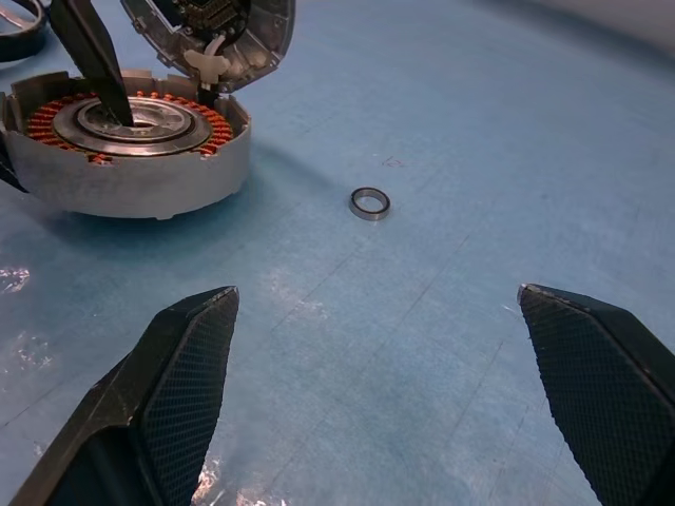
Tell me the distance from the viewpoint to the spot at x=655, y=151. [cm] Digits only.
30.1
Distance of the spot at x=408, y=252 relative to the spot at x=83, y=336 in cm? Digits only.
13.8
From the camera, how far is the spot at x=408, y=252 in cm? Digits only.
19.7
Please report the distance between the lens and the spot at x=83, y=336. [cm] Digits only.
14.4
Is the camera more than 43 centimetres away from the spot at x=179, y=24? Reply YES or NO.
NO.
